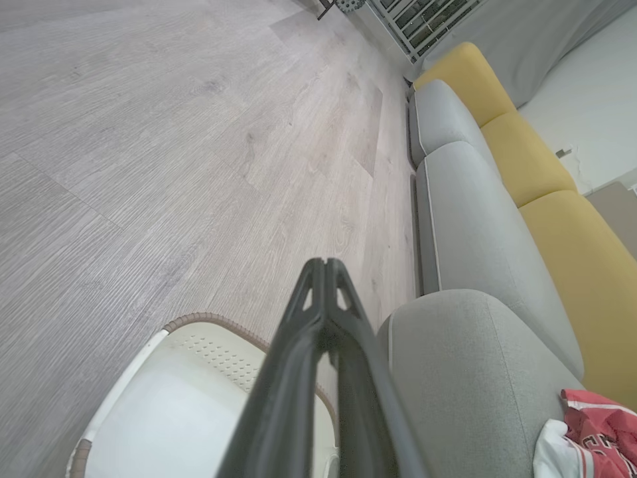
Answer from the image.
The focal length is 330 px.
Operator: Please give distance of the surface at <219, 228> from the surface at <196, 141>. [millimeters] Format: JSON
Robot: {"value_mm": 229}
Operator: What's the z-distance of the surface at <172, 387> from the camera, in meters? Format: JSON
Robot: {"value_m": 0.434}
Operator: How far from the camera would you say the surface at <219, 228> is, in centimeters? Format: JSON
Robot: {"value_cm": 68.6}
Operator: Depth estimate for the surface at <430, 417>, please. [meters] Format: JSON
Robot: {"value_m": 0.542}
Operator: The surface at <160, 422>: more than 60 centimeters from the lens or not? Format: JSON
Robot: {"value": false}
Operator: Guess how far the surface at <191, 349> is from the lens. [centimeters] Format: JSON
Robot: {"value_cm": 44.9}
